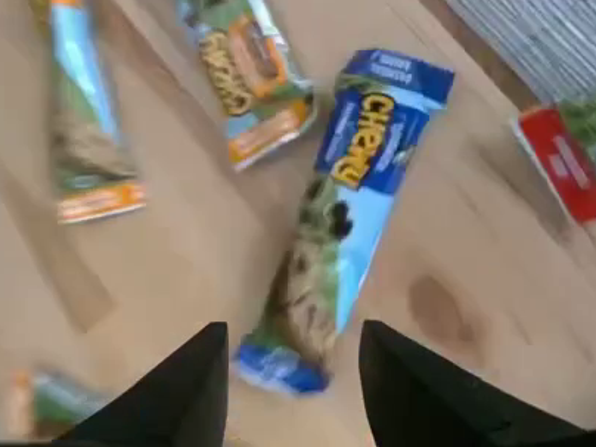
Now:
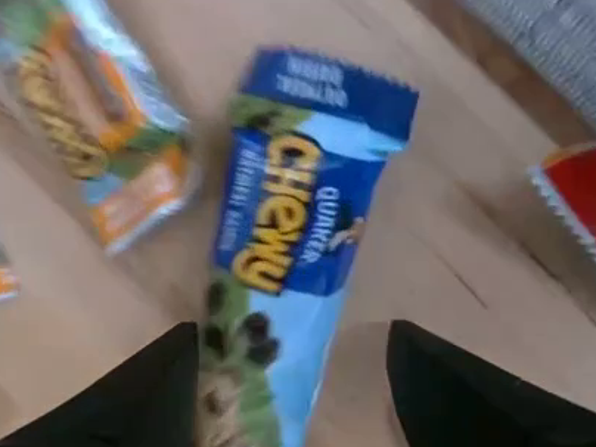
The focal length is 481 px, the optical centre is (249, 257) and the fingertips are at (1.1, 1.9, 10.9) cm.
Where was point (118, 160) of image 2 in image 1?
[261, 105]
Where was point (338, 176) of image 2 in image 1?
[405, 119]
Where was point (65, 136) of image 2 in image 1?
[231, 87]
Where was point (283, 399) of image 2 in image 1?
[346, 269]
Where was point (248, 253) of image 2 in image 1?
[343, 161]
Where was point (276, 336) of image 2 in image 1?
[351, 218]
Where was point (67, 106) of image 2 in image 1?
[237, 68]
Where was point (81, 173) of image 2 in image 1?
[235, 111]
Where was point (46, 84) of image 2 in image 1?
[226, 54]
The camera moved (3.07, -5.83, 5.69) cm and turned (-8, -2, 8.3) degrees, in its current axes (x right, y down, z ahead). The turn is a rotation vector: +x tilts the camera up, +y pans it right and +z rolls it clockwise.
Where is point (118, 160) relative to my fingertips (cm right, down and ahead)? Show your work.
In image 1: (261, 105)
Lens distortion: small
Without the rotation = (261, 105) rotated by (8, 2, -8.3) degrees = (251, 26)
Shift in y = 26 - 160 = -134 px
Pixels from centre = 26 - 257 = -231 px
Depth = (focal length × move down - pixels from centre × move ahead) / shift = (481 × (-5.83) - (-231) × 5.69) / (-134) = (-2804.23 - (-1314.39)) / (-134) = -1489.84 / (-134) = 11.1 cm
Right of the camera = (x - centre x) × depth / focal length = (118 - 249) × 11.1 / 481 = -3.0 cm
Down from the camera = (y - centre y) × depth / focal length = (160 - 257) × 11.1 / 481 = -2.2 cm
Offset = (right, down, depth) - fingertips = (-3.0, -2.2, 11.1) - (1.1, 1.9, 10.9) = (-4.1, -4.1, 0.2) cm
Between the fingers? no
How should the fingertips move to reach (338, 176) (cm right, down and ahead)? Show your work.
In image 1: (405, 119)
Lens distortion: small
Without the rotation = (405, 119) rotated by (8, 2, -8.3) degrees = (405, 16)
Shift in y = 16 - 176 = -160 px
Pixels from centre = 16 - 257 = -241 px
Depth = (focal length × move down - pixels from centre × move ahead) / shift = (481 × (-5.83) - (-241) × 5.69) / (-160) = (-2804.23 - (-1371.29)) / (-160) = -1432.94 / (-160) = 9.0 cm
Right of the camera = (x - centre x) × depth / focal length = (338 - 249) × 9.0 / 481 = 1.7 cm
Down from the camera = (y - centre y) × depth / focal length = (176 - 257) × 9.0 / 481 = -1.5 cm
Offset = (right, down, depth) - fingertips = (1.7, -1.5, 9.0) - (1.1, 1.9, 10.9) = (0.6, -3.4, -1.9) cm
Between the fingers? no
